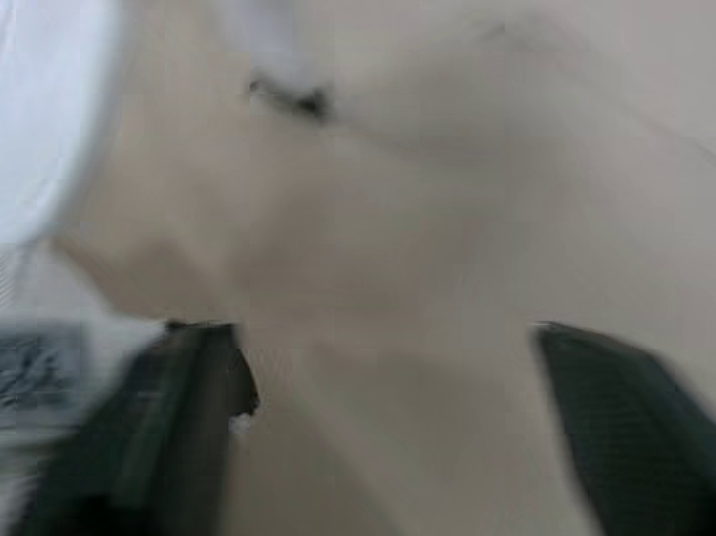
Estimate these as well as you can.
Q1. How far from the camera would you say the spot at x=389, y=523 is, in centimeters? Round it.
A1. 11 cm

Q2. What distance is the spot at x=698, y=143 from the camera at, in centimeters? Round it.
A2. 15 cm

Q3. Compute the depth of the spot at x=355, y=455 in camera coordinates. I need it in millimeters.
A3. 117 mm

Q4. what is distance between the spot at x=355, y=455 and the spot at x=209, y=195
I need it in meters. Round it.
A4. 0.09 m

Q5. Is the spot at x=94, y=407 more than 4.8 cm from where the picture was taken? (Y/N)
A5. Y

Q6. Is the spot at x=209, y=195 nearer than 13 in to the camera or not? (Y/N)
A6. Y

